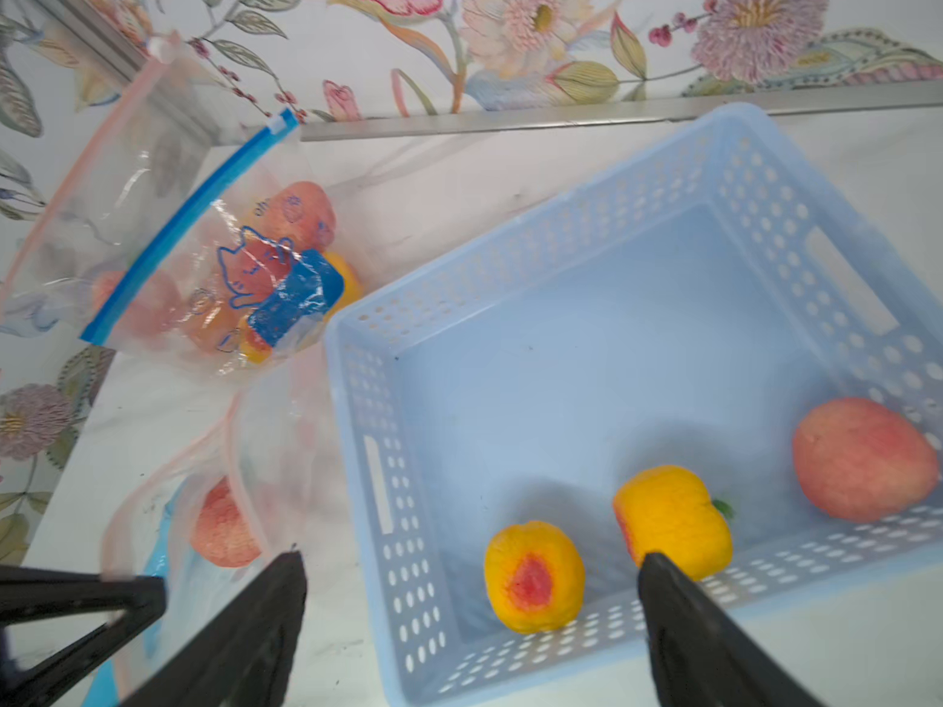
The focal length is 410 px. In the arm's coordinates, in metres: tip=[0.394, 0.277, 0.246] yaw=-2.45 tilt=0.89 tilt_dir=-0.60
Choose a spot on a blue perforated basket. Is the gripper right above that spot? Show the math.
Blue perforated basket: pixel (717, 164)
Where the gripper would land: (565, 544)
Gap right in the picture: about 0.129 m
Gap up in the picture: about 0.234 m
Picture right, in the arm's axes = (cos(yaw), sin(yaw)) = (cos(-2.45), sin(-2.45)) = (-0.770, -0.638)
Picture up, in the arm's axes = (-sin(yaw), cos(yaw)) = (0.638, -0.770)
Move = gap right * picture right + gap up * picture up = 0.129 * (-0.770, -0.638) + 0.234 * (0.638, -0.770) = (0.050, -0.262) m
Target = tip + move = (0.394, 0.277) + (0.050, -0.262) = (0.444, 0.015) m
Length of the move = sqrt(0.050^2 + (-0.262)^2) = 0.267 m
Lined up (within 0.02 m)? 0.267 >= 0.02, so no
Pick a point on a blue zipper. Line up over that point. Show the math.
Blue zipper: pixel (184, 221)
Where the gripper would land: (565, 544)
Gap right in the picture: about -0.275 m
Gap up in the picture: about 0.224 m
Picture right, in the arm's axes = (cos(yaw), sin(yaw)) = (cos(-2.45), sin(-2.45)) = (-0.770, -0.638)
Picture up, in the arm's axes = (-sin(yaw), cos(yaw)) = (0.638, -0.770)
Move = gap right * picture right + gap up * picture up = -0.275 * (-0.770, -0.638) + 0.224 * (0.638, -0.770) = (0.355, 0.003) m
Target = tip + move = (0.394, 0.277) + (0.355, 0.003) = (0.749, 0.280) m
Length of the move = sqrt(0.355^2 + 0.003^2) = 0.355 m
Lined up already (within 0.02 m)? 0.355 >= 0.02, so no
